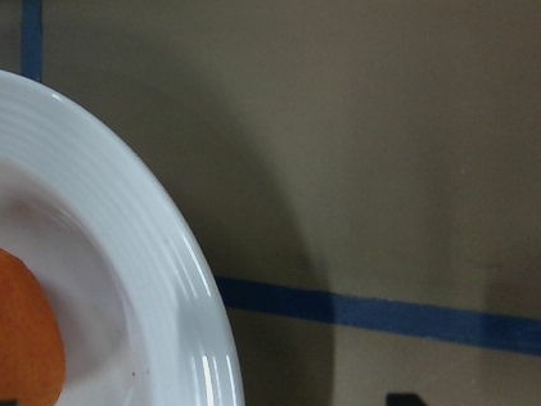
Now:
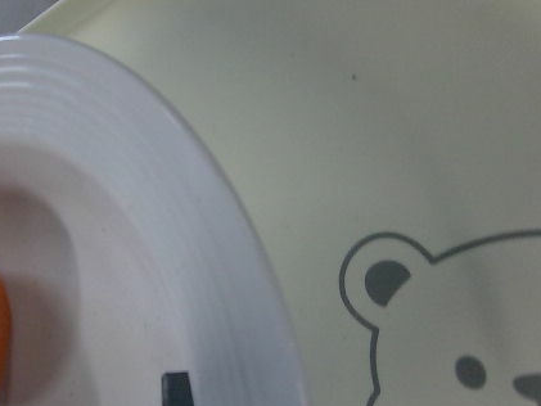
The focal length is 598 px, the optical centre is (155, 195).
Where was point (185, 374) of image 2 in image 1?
moved
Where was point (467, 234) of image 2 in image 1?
out of view
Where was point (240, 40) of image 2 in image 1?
out of view
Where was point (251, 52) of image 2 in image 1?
out of view
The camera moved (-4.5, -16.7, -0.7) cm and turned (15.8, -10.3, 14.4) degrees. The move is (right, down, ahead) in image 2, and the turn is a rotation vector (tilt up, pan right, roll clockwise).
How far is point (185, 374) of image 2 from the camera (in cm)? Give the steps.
In image 1: it moved, so can't triangulate
Estimated depth ≈ 15.1 cm
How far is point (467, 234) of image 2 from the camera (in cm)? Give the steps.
In image 1: out of view, so can't triangulate
Estimated depth ≈ 19.7 cm
